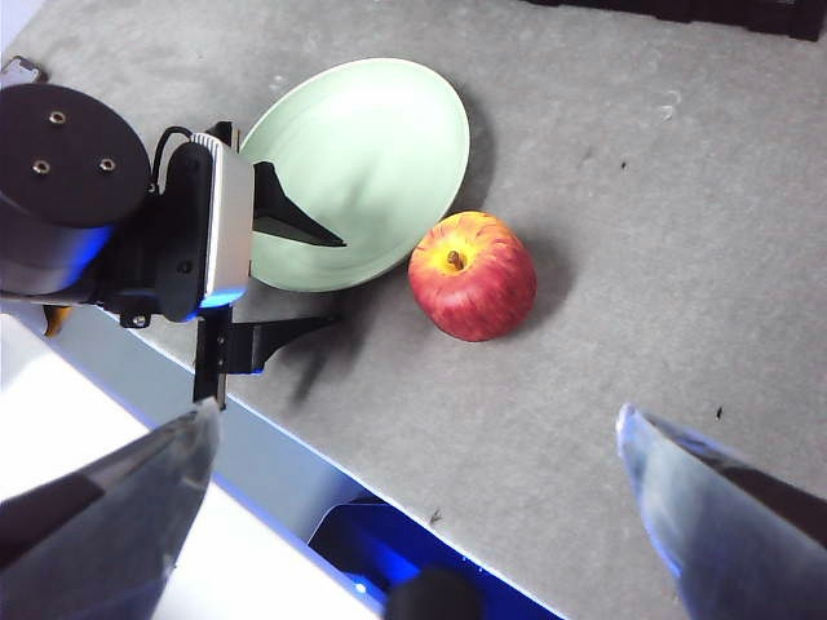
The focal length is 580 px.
(1) Say whether I should move up or down, in my camera's view, to point at the green plate seen at x=366, y=142.
Solution: up
(2) How far is the green plate seen at x=366, y=142 laterally from where the fingertips are? In centimetres, please. Leave out the unit. Count left as positive.
Solution: 4.5
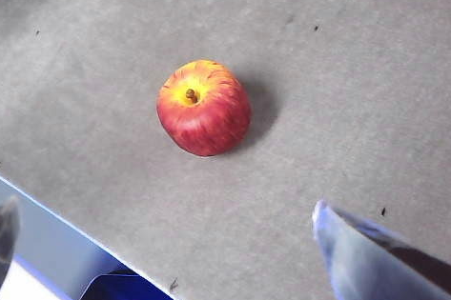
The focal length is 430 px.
(3) How far is the apple seen at x=204, y=111 laterally from where the fingertips are? In centimetres, please. Leave out the unit. Count left as positive.
Solution: -2.5
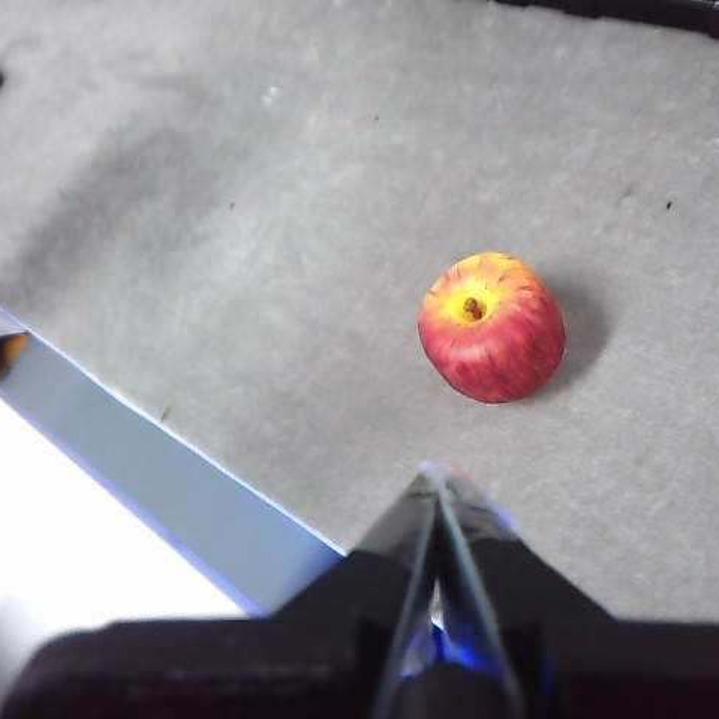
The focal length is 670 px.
(4) How far is the apple seen at x=492, y=321 laterally from where the fingertips are? In centimetres, please. Leave out the unit. Count left as positive.
Solution: -2.5
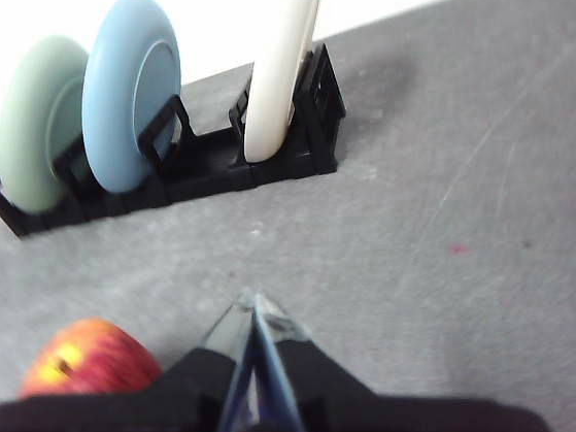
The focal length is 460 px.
(5) How far is the plate seen at x=133, y=71 laterally from where the fingertips are? In centimetres, please. Leave out the unit. Count left as positive.
Solution: 10.4
